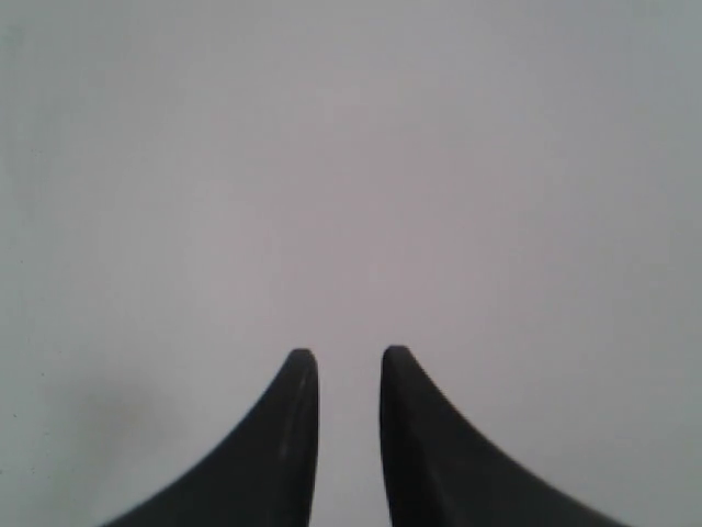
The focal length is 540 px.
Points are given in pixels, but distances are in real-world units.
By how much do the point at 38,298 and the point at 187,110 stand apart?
29.7 cm

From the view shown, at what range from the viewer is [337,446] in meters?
0.67

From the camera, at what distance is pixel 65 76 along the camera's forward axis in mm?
682

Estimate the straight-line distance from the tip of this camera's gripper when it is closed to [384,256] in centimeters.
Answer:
54.5

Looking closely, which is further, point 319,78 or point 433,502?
point 319,78

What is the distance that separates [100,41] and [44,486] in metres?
0.56

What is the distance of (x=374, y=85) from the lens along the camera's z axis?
2.182 feet

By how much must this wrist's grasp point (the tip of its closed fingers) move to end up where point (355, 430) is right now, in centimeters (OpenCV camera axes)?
(1.3, 20.8, 54.7)

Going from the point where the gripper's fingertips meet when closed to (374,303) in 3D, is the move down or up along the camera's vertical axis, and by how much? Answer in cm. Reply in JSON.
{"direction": "down", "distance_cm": 5.2}

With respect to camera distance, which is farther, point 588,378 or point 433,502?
point 588,378

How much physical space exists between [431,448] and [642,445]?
2.318ft

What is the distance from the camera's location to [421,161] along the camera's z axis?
662mm

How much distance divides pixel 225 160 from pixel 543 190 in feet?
1.28

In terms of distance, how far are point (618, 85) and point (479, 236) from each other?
241 millimetres

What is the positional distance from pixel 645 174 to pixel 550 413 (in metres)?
0.31

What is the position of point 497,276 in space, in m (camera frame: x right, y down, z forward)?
(0.184, 0.052, 0.658)

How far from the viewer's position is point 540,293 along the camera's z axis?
2.152 ft

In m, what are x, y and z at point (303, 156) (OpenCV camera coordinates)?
(-0.052, -0.094, 0.669)

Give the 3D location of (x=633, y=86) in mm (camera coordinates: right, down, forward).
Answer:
(341, -173, 648)

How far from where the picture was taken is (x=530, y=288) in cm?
65.6

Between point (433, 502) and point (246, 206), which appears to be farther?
point (246, 206)

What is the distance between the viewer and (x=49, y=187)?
2.236ft

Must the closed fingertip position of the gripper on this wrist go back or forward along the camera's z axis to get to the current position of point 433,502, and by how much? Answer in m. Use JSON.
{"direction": "back", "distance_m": 0.055}

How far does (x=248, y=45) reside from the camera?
67.3 cm

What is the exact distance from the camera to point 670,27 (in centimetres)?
64.6
